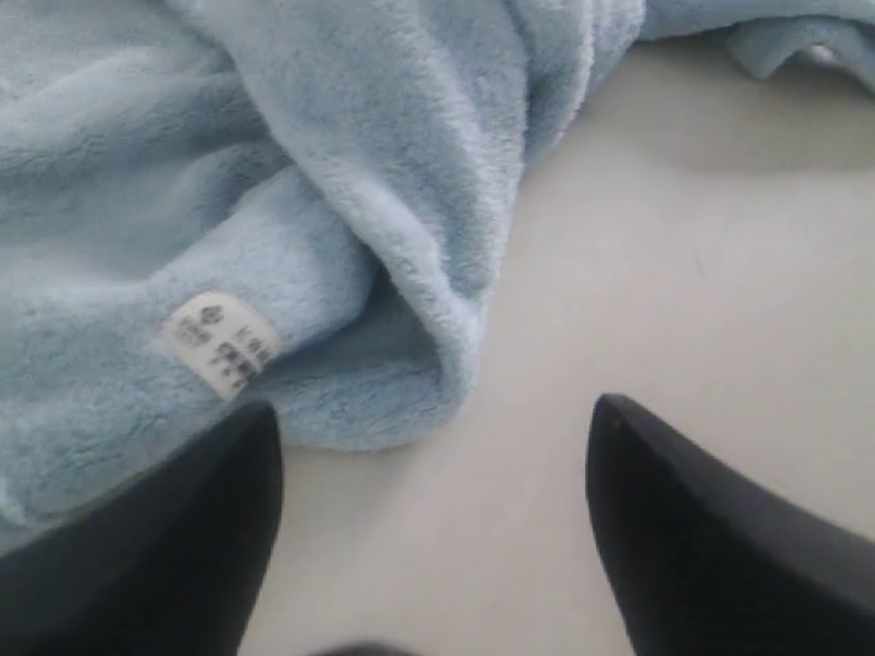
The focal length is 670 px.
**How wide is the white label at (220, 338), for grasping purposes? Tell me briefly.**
The white label at (220, 338) is approximately 1.0 inches in width.

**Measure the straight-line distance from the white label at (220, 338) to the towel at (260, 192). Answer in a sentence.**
Measured in 3D, the distance from the white label at (220, 338) to the towel at (260, 192) is 2.4 inches.

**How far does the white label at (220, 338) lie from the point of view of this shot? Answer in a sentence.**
The white label at (220, 338) appears at a camera distance of 6.9 inches.

